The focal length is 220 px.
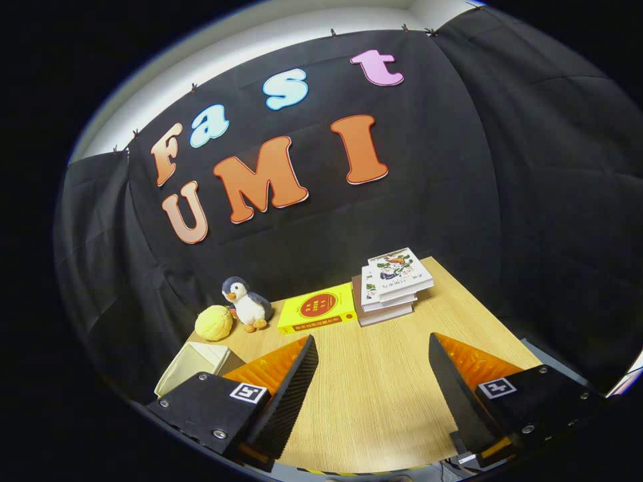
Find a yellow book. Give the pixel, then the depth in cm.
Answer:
[316,308], 67.1 cm

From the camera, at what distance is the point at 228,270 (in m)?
0.999

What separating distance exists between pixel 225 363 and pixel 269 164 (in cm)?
75.4

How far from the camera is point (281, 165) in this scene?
788 mm

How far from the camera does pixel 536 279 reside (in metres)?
0.555

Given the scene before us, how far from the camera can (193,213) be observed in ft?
3.016

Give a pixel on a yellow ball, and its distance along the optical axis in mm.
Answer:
(214, 322), 698 mm

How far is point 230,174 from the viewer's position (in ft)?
2.712

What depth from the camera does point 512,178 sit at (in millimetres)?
565

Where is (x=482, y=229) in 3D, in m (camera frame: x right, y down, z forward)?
(0.669, -0.062, 0.744)

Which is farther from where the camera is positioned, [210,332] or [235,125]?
[235,125]

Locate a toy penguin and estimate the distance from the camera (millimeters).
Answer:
(246,304), 719 millimeters

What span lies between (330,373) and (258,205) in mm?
718

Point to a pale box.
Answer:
(193,365)

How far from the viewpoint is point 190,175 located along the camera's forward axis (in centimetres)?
85.4

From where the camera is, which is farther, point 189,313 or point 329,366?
point 189,313

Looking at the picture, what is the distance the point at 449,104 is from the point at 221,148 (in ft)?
3.117

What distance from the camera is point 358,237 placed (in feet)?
2.790

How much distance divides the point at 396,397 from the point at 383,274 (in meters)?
0.406

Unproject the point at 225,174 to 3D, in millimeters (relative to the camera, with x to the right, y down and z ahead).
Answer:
(-418, -316, 829)
